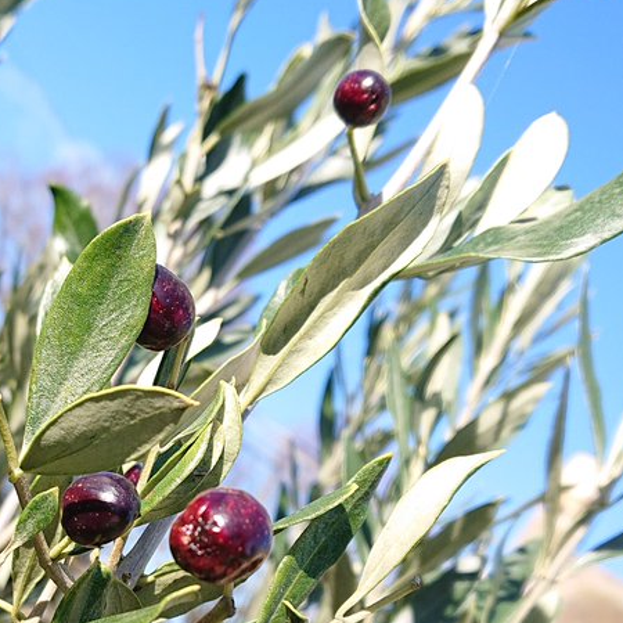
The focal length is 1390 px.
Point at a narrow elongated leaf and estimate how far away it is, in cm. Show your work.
Position in the image: (338, 288)
Edge pixels: (244, 399), (445, 175)
Apparent span = sqrt((445 - 244)^2 + (399 - 175)^2) = 301 px
True span ≈ 4.6 cm
Distance from the camera = focal length * true span / apparent span = 1390 * 4.6 / 301 = 21.2 cm
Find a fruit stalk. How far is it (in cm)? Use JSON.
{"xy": [24, 489], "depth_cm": 19.8}
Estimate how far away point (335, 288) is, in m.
0.21
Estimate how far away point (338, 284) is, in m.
0.21
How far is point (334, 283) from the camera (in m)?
0.21
